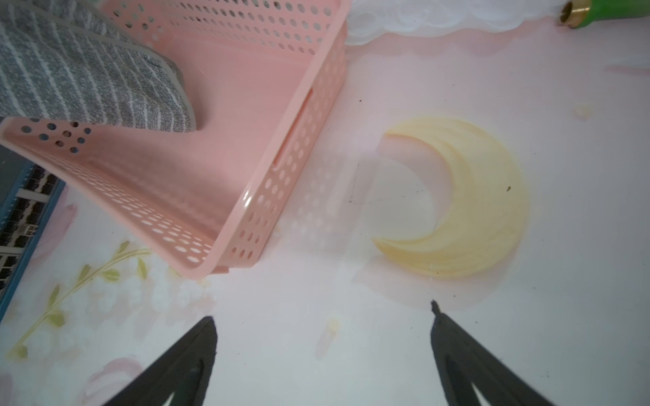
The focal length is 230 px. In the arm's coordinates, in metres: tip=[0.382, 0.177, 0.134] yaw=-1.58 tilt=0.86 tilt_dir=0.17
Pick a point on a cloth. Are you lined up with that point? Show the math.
Cloth: pixel (78, 72)
Spot straight below the gripper: (350, 311)
Gap right in the picture ≈ -0.238 m
Gap up in the picture ≈ 0.192 m
Picture right, in the arm's axes = (cos(yaw), sin(yaw)) = (cos(-1.58), sin(-1.58)) = (-0.009, -1.000)
Picture up, in the arm's axes = (-sin(yaw), cos(yaw)) = (1.000, -0.009)
Move = gap right × picture right + gap up × picture up = -0.238 × (-0.009, -1.000) + 0.192 × (1.000, -0.009) = (0.194, 0.236) m
New position = tip + move = (0.382, 0.177) + (0.194, 0.236) = (0.576, 0.413) m
Distance to move = √(0.194² + 0.236²) = 0.306 m
Lined up (within 0.02 m)? 0.306 ≥ 0.02, so no
